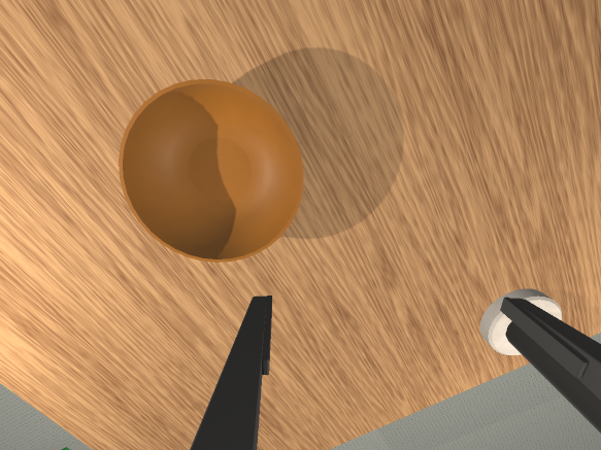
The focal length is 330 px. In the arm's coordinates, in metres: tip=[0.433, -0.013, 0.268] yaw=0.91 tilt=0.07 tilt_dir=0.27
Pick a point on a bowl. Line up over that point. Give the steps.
Bowl: pixel (210, 170)
Where the gripper would land: (310, 178)
Offset right in the picture ≈ -0.098 m
Offset up in the picture ≈ 0.009 m
Picture right, in the arm's axes = (cos(yaw), sin(yaw)) = (cos(0.91), sin(0.91)) = (0.614, 0.790)
Picture up, in the arm's axes = (-sin(yaw), cos(yaw)) = (-0.790, 0.614)
Move = offset right * picture right + offset up * picture up = -0.098 * (0.614, 0.790) + 0.009 * (-0.790, 0.614) = (-0.067, -0.072) m
New position = tip + move = (0.433, -0.013) + (-0.067, -0.072) = (0.366, -0.085) m
Distance to move = sqrt((-0.067)^2 + (-0.072)^2) = 0.098 m
Lined up already (within 0.02 m)? 0.098 >= 0.02, so no
